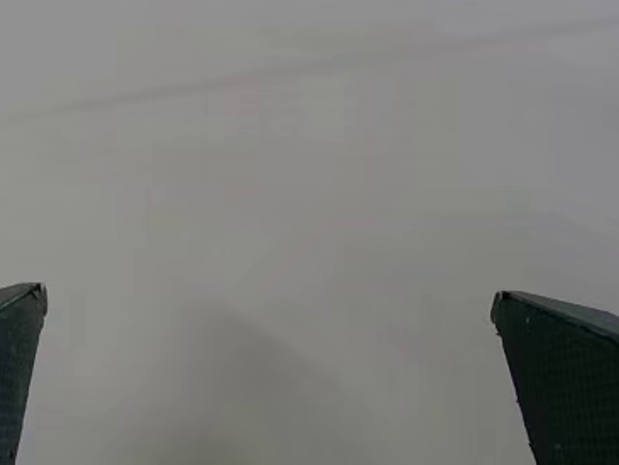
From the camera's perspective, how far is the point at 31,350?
0.299ft

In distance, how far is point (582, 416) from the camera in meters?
0.08

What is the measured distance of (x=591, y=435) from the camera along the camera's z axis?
79 millimetres

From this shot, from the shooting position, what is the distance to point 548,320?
9.2cm

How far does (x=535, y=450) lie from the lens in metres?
0.09

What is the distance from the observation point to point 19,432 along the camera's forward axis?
8.4cm

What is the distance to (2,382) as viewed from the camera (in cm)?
7.8

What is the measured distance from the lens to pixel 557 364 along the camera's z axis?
8.8 cm
